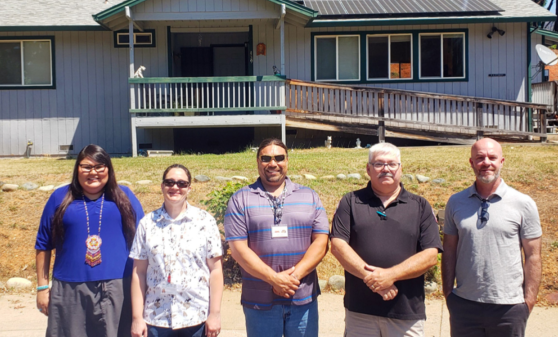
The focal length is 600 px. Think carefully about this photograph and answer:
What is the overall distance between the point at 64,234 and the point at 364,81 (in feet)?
42.8

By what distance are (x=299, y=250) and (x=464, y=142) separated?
1233 centimetres

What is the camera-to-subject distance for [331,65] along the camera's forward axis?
16002 mm

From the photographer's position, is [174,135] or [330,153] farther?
[174,135]

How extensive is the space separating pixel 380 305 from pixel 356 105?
461 inches

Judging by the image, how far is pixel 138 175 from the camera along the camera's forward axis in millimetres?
9868

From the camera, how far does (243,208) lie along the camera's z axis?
12.3ft

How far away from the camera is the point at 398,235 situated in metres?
3.66

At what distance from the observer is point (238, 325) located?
5.61 m

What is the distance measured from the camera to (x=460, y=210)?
12.1 ft

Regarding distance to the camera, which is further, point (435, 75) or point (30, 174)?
point (435, 75)

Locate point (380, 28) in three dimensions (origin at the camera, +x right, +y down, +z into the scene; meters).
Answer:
(2.64, -3.64, 15.82)

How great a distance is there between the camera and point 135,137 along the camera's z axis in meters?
14.2

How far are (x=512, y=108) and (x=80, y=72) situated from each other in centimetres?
1092

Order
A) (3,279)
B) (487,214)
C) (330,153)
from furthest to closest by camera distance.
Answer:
(330,153) → (3,279) → (487,214)

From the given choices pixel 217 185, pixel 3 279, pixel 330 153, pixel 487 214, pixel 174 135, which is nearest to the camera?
pixel 487 214

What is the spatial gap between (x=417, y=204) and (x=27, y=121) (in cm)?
1363

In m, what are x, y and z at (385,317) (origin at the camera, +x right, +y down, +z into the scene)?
(0.64, 0.90, 3.68)

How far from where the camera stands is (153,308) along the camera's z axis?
3.59 metres

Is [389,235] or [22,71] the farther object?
[22,71]

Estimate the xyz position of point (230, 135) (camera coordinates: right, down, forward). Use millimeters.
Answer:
(-1307, -895, 16256)

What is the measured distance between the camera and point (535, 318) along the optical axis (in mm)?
5701

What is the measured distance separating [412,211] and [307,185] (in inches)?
199
